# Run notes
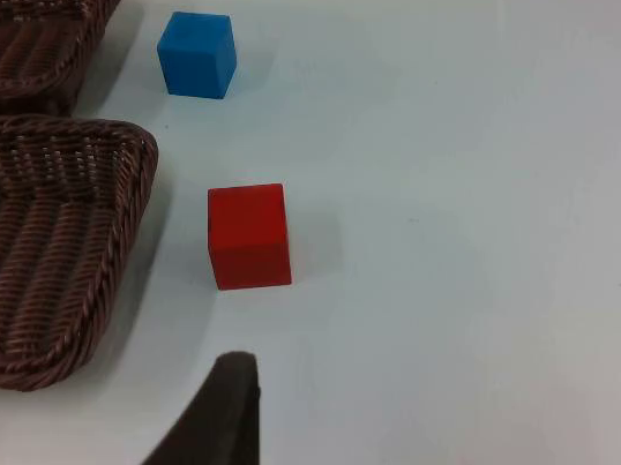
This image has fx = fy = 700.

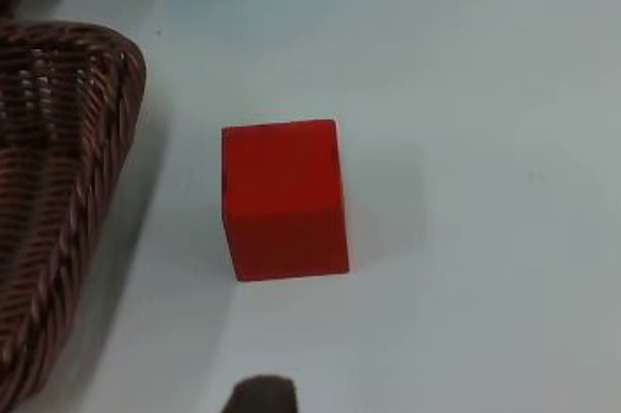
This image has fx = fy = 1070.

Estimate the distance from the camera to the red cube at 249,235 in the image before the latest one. roughly 43.4 cm
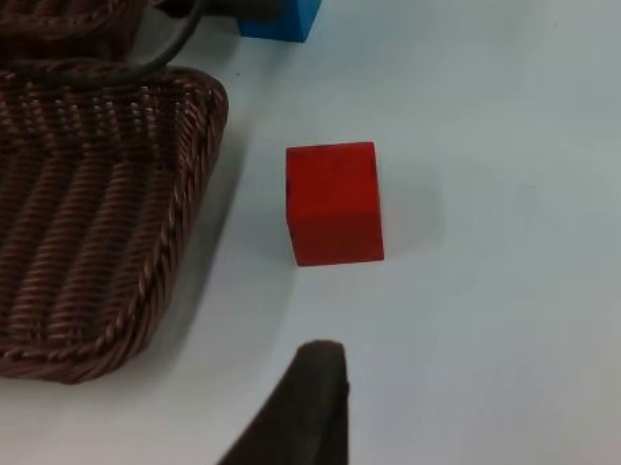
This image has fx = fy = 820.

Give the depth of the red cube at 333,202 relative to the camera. roughly 43.3 cm
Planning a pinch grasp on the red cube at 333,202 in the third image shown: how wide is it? roughly 5.0 cm
